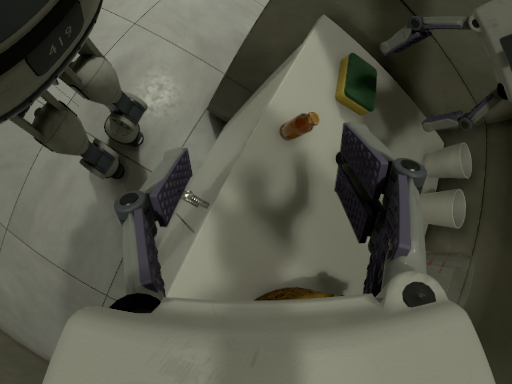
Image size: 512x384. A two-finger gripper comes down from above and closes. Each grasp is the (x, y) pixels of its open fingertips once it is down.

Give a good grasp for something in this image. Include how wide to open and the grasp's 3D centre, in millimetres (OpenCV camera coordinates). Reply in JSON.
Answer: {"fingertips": [[290, 110], [307, 142]], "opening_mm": 46, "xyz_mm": [55, -83, 303]}

